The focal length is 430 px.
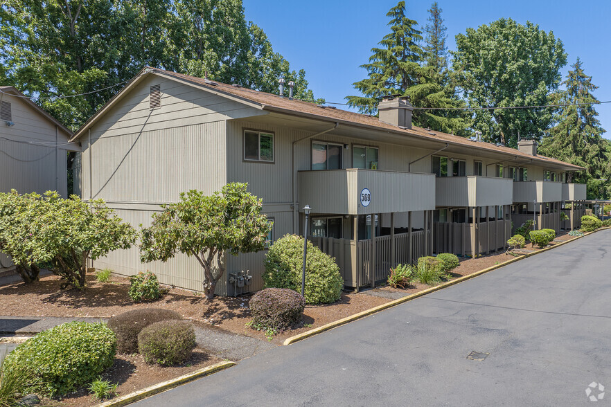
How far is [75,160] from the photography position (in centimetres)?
2112

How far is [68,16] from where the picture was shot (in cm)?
2864

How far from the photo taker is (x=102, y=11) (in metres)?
29.5

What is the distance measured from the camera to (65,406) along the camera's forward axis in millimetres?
6582

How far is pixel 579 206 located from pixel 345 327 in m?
38.5

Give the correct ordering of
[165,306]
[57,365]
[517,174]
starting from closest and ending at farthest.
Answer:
[57,365]
[165,306]
[517,174]

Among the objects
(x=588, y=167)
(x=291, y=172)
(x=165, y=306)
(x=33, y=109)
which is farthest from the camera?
(x=588, y=167)

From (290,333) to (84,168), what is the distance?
1339 cm

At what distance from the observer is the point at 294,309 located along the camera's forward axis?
34.0ft

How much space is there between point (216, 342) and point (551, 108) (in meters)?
49.9

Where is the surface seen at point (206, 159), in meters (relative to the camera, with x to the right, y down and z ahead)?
(-3.11, -1.37, 13.42)

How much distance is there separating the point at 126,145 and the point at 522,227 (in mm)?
24569

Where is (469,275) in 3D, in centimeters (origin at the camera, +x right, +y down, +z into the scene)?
(656, 290, 1720)

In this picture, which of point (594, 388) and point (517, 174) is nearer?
point (594, 388)

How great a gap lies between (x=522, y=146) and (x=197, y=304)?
1293 inches

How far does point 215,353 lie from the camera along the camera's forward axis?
351 inches

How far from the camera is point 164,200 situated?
48.8 feet

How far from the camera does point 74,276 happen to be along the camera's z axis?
14148mm

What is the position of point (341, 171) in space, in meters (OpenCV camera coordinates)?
(1.17, -1.06, 14.07)

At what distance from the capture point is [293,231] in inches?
585

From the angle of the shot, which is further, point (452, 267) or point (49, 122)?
point (49, 122)

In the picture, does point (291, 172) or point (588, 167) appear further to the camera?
point (588, 167)

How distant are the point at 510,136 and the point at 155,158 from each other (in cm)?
4568
